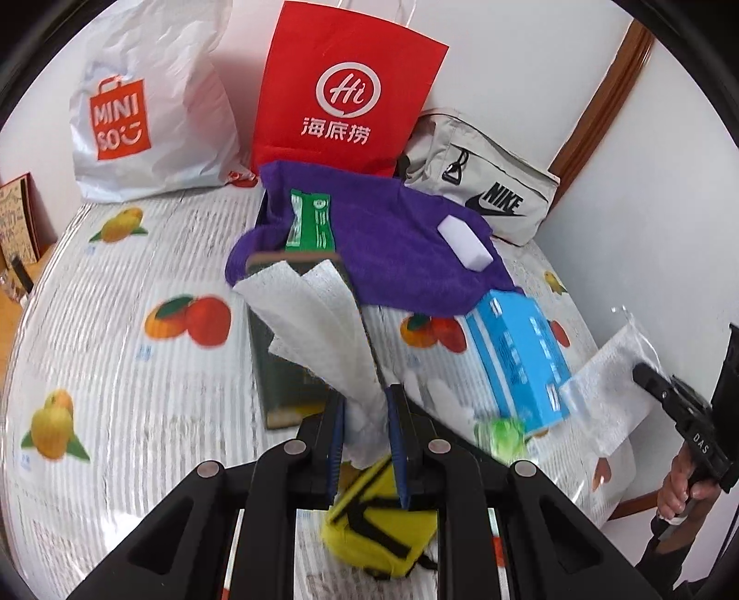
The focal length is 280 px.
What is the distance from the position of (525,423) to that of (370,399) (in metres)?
0.206

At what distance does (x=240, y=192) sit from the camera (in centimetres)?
33.1

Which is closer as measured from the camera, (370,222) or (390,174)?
(370,222)

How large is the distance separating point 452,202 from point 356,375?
1.359ft

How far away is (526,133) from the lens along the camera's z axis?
48.6cm

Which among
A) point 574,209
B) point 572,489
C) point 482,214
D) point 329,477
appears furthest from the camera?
point 574,209

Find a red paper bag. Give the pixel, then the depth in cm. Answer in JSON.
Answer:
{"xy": [347, 93], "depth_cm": 28.5}

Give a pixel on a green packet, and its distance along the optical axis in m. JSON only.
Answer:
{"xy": [310, 221], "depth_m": 0.319}

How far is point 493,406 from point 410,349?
0.112 metres

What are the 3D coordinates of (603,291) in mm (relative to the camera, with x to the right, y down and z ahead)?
(600, -74, 522)

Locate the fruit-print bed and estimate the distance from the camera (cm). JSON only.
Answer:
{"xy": [138, 369], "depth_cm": 17.4}

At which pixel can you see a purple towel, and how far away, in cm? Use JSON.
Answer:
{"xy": [407, 235], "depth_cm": 37.4}

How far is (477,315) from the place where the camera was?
309 millimetres

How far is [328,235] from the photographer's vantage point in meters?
0.319

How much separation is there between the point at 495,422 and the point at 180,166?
43.2cm

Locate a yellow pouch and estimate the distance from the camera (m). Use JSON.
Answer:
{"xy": [383, 516], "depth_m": 0.161}

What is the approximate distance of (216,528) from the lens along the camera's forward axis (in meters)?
0.048

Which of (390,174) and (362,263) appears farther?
(390,174)

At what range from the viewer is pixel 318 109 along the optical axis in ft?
0.979

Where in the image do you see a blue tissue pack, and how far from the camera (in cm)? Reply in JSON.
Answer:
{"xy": [517, 355], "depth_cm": 24.9}

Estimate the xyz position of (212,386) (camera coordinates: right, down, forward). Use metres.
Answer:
(-0.118, 0.051, 0.194)

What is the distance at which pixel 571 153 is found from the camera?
50.2 cm

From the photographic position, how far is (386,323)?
286 millimetres
